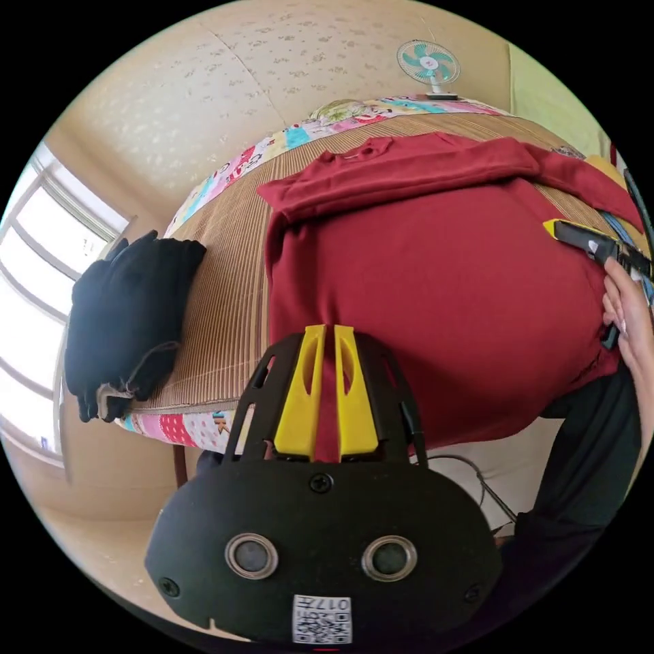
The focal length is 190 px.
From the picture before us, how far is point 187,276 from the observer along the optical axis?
380 millimetres

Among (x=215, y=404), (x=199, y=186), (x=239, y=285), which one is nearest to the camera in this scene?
(x=215, y=404)

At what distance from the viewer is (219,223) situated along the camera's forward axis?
461 millimetres

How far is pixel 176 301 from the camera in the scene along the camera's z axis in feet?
1.089

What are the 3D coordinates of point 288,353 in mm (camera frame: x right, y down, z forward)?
(-22, 11, 99)

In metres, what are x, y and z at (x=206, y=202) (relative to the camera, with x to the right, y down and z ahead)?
(-0.589, -0.620, 0.679)

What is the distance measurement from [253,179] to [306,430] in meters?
0.789

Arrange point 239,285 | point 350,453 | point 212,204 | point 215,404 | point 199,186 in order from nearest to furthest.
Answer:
1. point 350,453
2. point 215,404
3. point 239,285
4. point 212,204
5. point 199,186

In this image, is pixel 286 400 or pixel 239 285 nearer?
pixel 286 400

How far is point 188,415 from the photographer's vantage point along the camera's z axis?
0.760 ft

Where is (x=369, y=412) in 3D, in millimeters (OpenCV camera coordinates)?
(16, 32, 73)

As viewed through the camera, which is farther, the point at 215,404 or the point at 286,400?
the point at 215,404

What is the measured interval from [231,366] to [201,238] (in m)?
0.511

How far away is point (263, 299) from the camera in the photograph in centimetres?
25.3

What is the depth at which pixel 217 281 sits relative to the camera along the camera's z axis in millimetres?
324

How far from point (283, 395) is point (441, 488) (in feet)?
0.226

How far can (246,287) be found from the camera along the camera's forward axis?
11.05 inches

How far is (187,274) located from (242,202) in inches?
10.63

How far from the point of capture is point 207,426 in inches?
8.63

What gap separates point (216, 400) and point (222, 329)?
0.106 m

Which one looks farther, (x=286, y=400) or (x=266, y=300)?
(x=266, y=300)

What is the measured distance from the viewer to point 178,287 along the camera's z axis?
35.4cm

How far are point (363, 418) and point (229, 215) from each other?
2.032 feet
